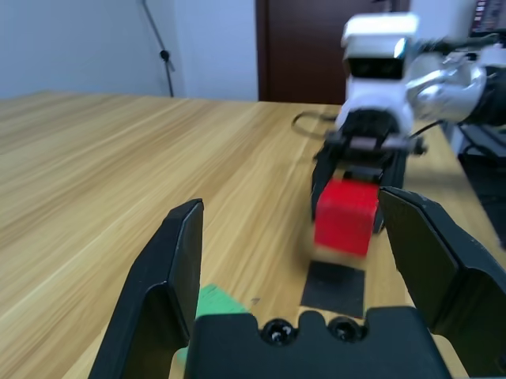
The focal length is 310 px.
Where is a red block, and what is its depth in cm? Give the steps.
Position in the image: (346, 205)
Edge pixels: (316, 209), (373, 221)
Apparent size = sqrt((373 - 316)**2 + (221 - 209)**2) = 58 px
Physical size ~ 3.9 cm
Depth = focal length * physical size / apparent size = 310 * 3.9 / 58 = 20.8 cm
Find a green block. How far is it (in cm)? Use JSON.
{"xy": [215, 302], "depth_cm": 20.9}
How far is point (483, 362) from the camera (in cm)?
6.9
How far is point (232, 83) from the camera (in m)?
2.16
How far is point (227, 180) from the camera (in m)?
0.43
